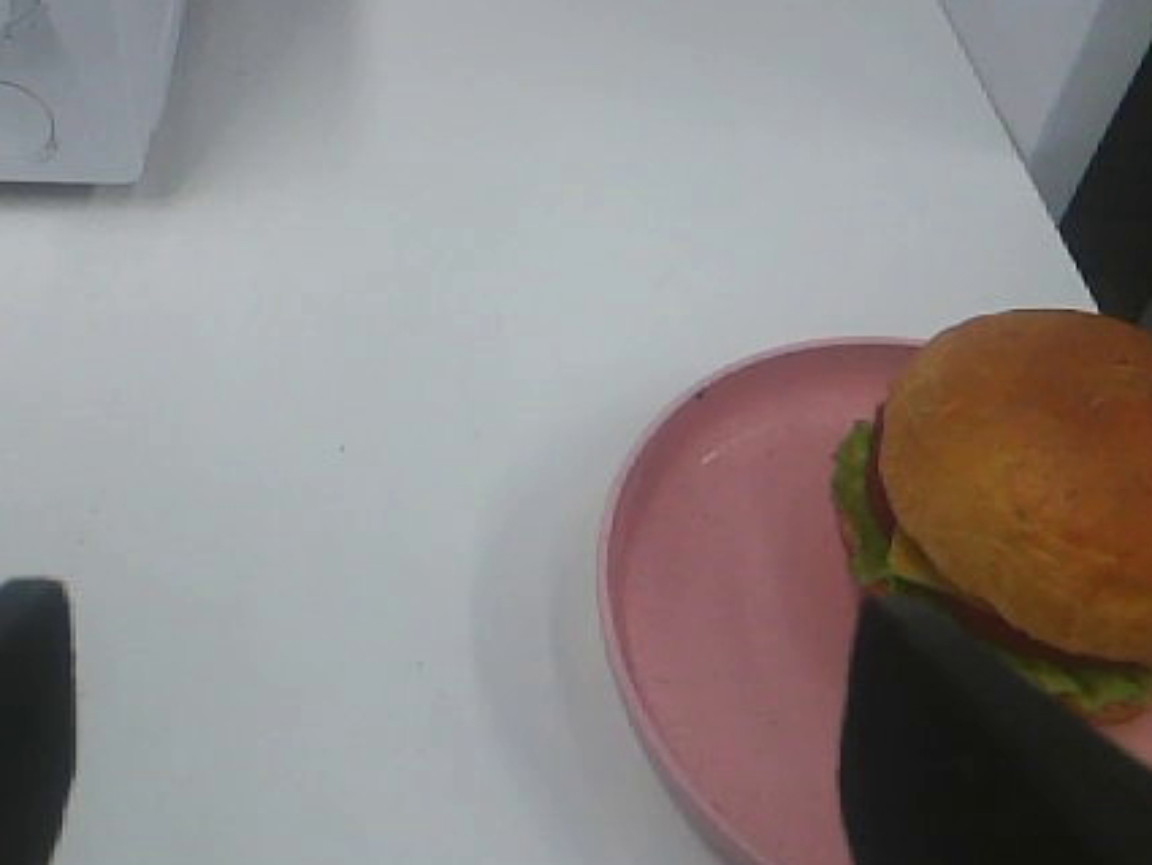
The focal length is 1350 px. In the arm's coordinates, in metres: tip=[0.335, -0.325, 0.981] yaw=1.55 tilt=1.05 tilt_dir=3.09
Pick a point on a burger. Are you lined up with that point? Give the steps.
Burger: pixel (1077, 481)
Going straight down, the gripper lands: below the image
Error right in the image ≈ 0.155 m
Error up in the image ≈ 0.120 m
Image right, in the arm's axes = (cos(yaw), sin(yaw)) = (cos(1.55), sin(1.55)) = (0.021, 1.000)
Image up, in the arm's axes = (-sin(yaw), cos(yaw)) = (-1.000, 0.021)
Move = error right · image right + error up · image up = 0.155 · (0.021, 1.000) + 0.120 · (-1.000, 0.021) = (-0.117, 0.158) m
Target = tip + move = (0.335, -0.325) + (-0.117, 0.158) = (0.218, -0.167) m
Length of the move = √((-0.117)² + 0.158²) = 0.197 m
Lined up (within 0.02 m)? 0.197 ≥ 0.02, so no
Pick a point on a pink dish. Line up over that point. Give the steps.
Pink dish: pixel (725, 578)
Going straight down, the gripper lands: below the image
Error right in the image ≈ 0.096 m
Error up in the image ≈ 0.146 m
Image right, in the arm's axes = (cos(yaw), sin(yaw)) = (cos(1.55), sin(1.55)) = (0.021, 1.000)
Image up, in the arm's axes = (-sin(yaw), cos(yaw)) = (-1.000, 0.021)
Move = error right · image right + error up · image up = 0.096 · (0.021, 1.000) + 0.146 · (-1.000, 0.021) = (-0.144, 0.099) m
Target = tip + move = (0.335, -0.325) + (-0.144, 0.099) = (0.191, -0.226) m
Length of the move = √((-0.144)² + 0.099²) = 0.175 m
Lined up already (within 0.02 m)? 0.175 ≥ 0.02, so no
